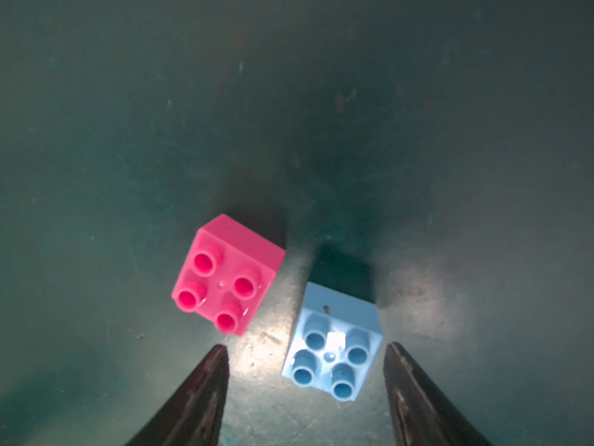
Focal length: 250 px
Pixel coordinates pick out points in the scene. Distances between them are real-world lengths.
What distance separates point (438, 139) from point (237, 422)?
Answer: Estimated: 166 mm.
What distance separates point (78, 355) from point (177, 165)?
Answer: Estimated: 123 mm.
What distance separates point (474, 299) from point (20, 39)?
Answer: Estimated: 213 mm.
